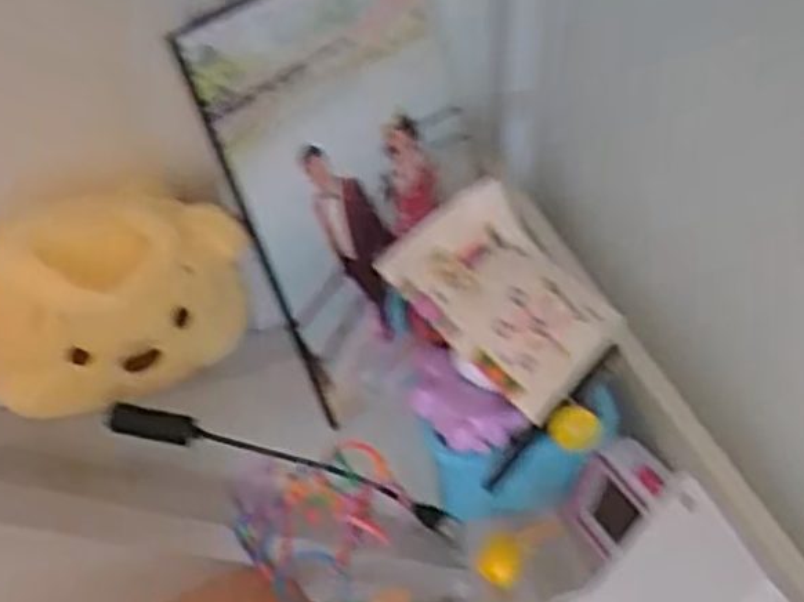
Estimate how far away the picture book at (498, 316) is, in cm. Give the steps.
Opposite edges: (428, 216), (583, 378)
Actual size ≈ 14.1 cm
Size in pixels = sqrt((583 - 428)^2 + (378 - 216)^2) = 224 px
Focal length ≈ 940 px
Distance = focal length * actual size / size in pixels = 940 * 14.1 / 224 = 59.2 cm
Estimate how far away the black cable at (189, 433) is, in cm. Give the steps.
Opposite edges: (108, 410), (454, 523)
Actual size ≈ 25.7 cm
Size in pixels = sqrt((454 - 108)^2 + (523 - 410)^2) = 364 px
Distance = focal length * actual size / size in pixels = 940 * 25.7 / 364 = 66.4 cm
